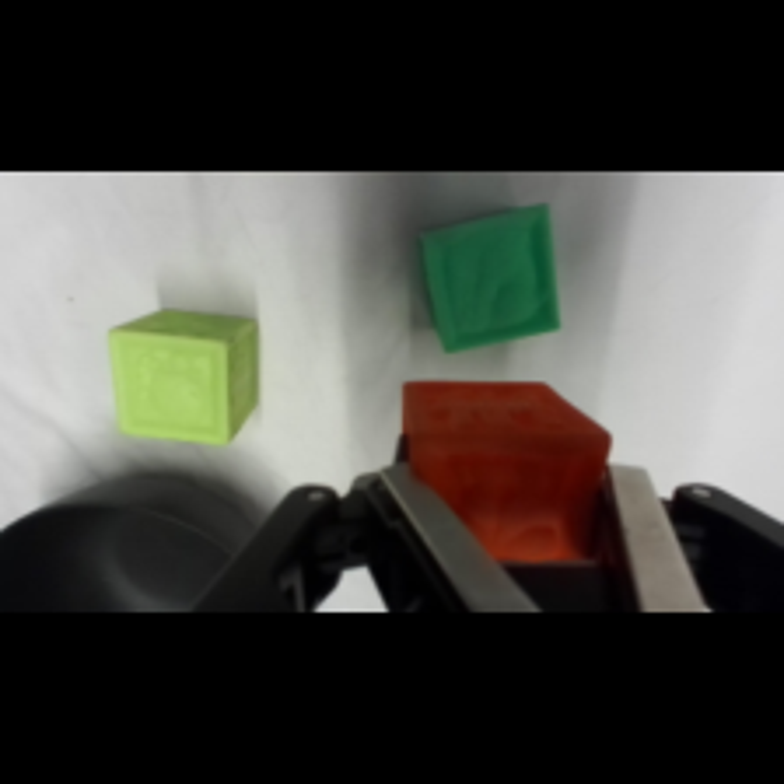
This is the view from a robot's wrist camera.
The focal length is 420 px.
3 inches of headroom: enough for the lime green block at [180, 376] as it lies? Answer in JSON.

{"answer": true}

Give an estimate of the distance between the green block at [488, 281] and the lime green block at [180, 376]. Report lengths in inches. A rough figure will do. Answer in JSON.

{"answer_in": 6}

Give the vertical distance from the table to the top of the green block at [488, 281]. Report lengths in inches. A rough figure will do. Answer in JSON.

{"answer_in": 2}

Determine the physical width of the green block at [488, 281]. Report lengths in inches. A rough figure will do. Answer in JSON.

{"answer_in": 2}

